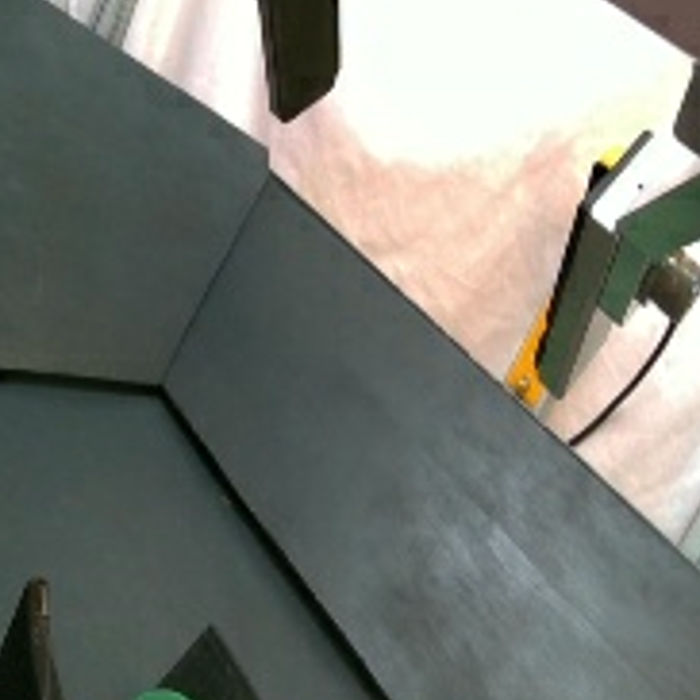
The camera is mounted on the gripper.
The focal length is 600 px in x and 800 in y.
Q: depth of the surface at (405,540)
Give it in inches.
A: About 16.4 inches
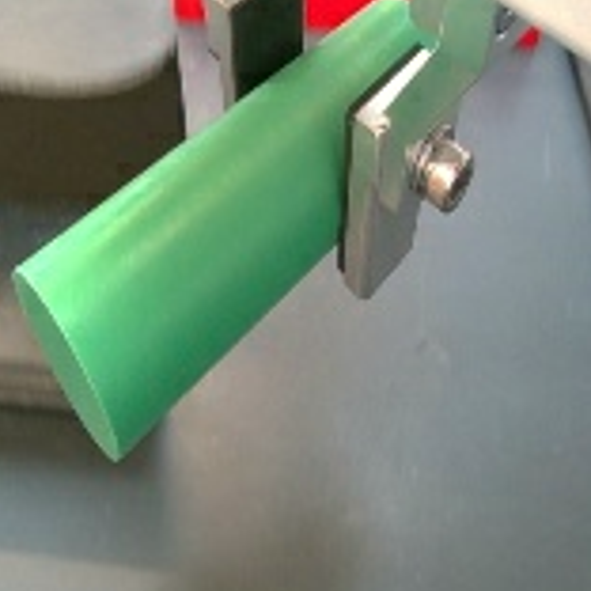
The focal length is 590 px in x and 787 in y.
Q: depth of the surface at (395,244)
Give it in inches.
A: About 5.3 inches
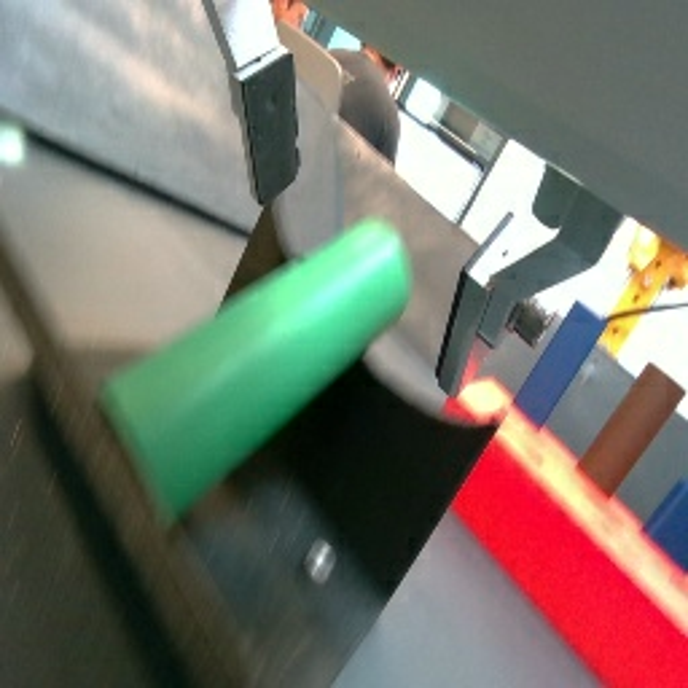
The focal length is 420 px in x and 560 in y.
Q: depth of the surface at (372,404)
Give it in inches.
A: About 6.3 inches
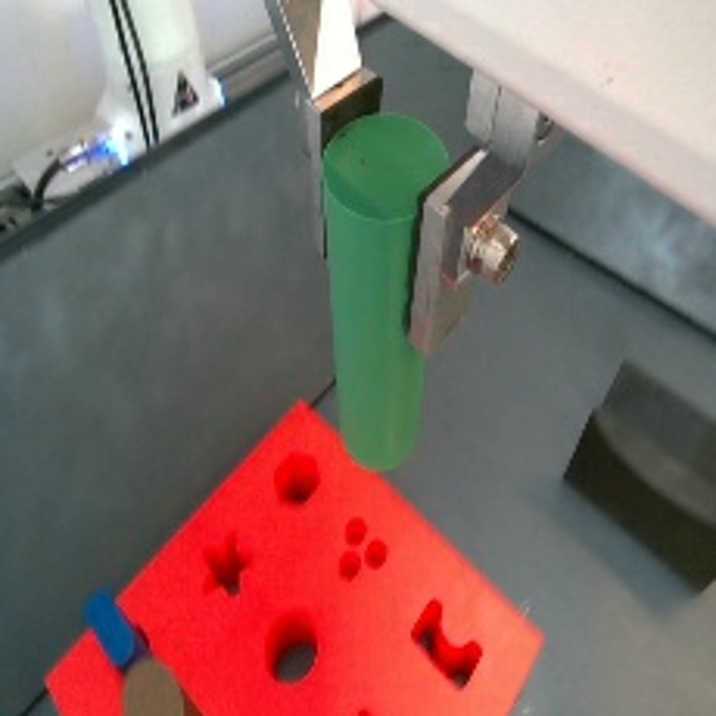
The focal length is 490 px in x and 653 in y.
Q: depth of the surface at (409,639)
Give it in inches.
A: About 12.4 inches
